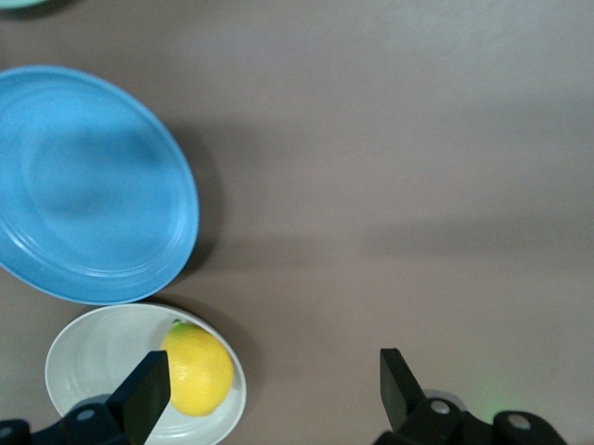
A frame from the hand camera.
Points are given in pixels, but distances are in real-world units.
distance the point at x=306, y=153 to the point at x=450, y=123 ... 11.1 cm
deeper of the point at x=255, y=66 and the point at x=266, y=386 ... the point at x=266, y=386
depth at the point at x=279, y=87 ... 26.4 cm
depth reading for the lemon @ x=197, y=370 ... 31.5 cm
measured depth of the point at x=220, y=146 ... 28.3 cm
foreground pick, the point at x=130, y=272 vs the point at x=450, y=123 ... the point at x=450, y=123
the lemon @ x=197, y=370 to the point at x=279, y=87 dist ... 24.7 cm
